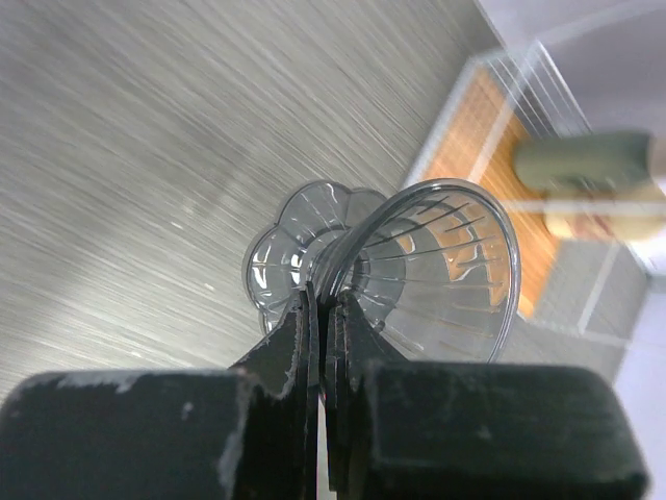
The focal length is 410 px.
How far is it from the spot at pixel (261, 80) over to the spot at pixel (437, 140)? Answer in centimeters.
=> 20.3 centimeters
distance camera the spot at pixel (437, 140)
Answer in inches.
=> 17.4 inches
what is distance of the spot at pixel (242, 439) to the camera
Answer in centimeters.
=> 3.1 centimeters
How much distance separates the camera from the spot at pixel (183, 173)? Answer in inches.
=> 12.2 inches
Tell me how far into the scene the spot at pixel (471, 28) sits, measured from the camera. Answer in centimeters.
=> 46.0 centimeters
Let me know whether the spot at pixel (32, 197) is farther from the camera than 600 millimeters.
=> no
